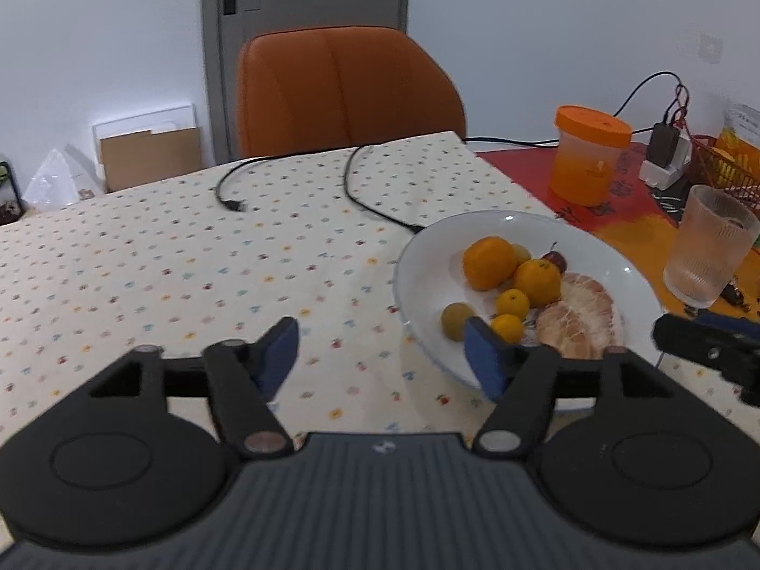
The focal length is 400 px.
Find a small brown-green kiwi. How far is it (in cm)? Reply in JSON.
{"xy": [454, 316], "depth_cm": 26.2}
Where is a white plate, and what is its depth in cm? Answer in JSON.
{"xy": [428, 277], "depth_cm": 29.6}
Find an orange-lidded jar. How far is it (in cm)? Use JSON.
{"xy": [592, 143], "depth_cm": 41.4}
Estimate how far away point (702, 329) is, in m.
0.131
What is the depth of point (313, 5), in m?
1.448
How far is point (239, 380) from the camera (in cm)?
7.9
